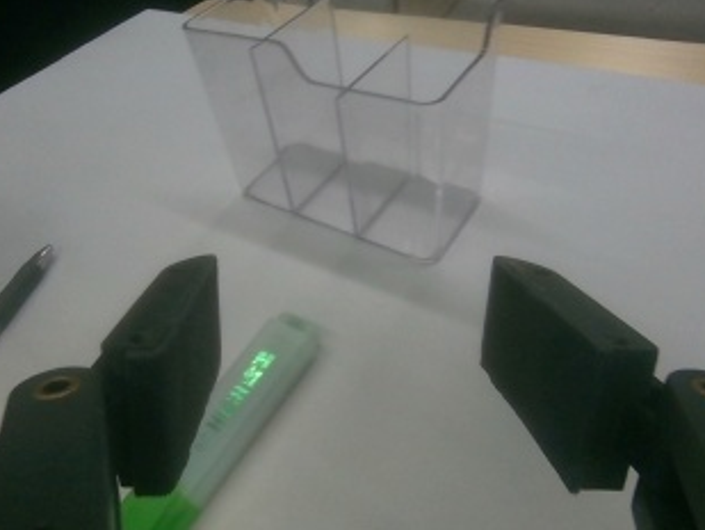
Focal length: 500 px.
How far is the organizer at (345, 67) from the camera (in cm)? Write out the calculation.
True size ~ 13.3 cm
Opposite edges: (213, 106), (488, 129)
Size in the image = sqrt((488 - 213)**2 + (129 - 106)**2) = 276 px
Distance from the camera = focal length * true size / size in the image = 500 * 13.3 / 276 = 24.1 cm
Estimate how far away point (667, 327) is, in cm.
19.5
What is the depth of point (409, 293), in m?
0.228
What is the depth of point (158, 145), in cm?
35.2
